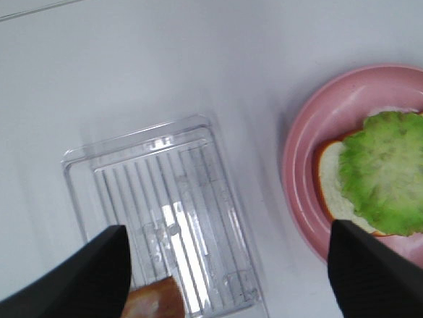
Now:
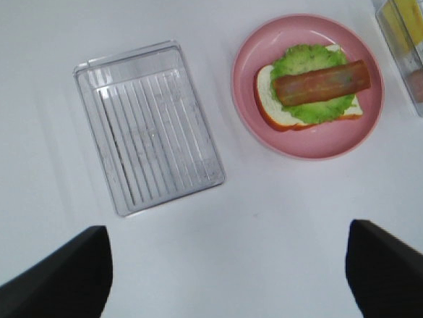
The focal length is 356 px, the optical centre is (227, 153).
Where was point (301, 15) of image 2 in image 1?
[392, 67]
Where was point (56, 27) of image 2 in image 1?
[45, 77]
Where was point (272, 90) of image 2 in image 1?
[342, 181]
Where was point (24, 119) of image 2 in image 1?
[7, 209]
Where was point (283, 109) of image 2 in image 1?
[355, 211]
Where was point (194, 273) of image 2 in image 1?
out of view
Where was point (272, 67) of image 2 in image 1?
[342, 146]
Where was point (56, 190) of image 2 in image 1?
hidden
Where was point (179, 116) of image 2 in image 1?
[208, 208]
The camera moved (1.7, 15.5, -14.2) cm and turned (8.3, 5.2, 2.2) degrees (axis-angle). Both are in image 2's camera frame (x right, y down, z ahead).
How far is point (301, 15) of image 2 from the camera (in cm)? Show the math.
Same point in image 1: (392, 67)
Lens distortion: small
With the camera's turn undone = (392, 67) rotated by (-8.3, -5.2, -2.2) degrees = (349, 117)
Parallax in y = 117 − 15 = 102 px
Pixels from centre = 117 − 153 = -36 px
Depth = (focal length × move down − pixels from centre × move ahead) ÷ parallax = (356 × 15.5 − (-36) × (-14.2)) ÷ 102 = (5518 − 511.2) ÷ 102 = 5006.8 ÷ 102 = 49.1 cm
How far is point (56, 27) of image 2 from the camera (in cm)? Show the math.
Same point in image 1: (45, 77)
Lens distortion: small
With the camera's turn undone = (45, 77) rotated by (-8.3, -5.2, -2.2) degrees = (4, 135)
Parallax in y = 135 − 27 = 108 px
Pixels from centre = 135 − 153 = -18 px
Depth = (focal length × move down − pixels from centre × move ahead) ÷ parallax = (356 × 15.5 − (-18) × (-14.2)) ÷ 108 = (5518 − 255.6) ÷ 108 = 5262.4 ÷ 108 = 48.7 cm
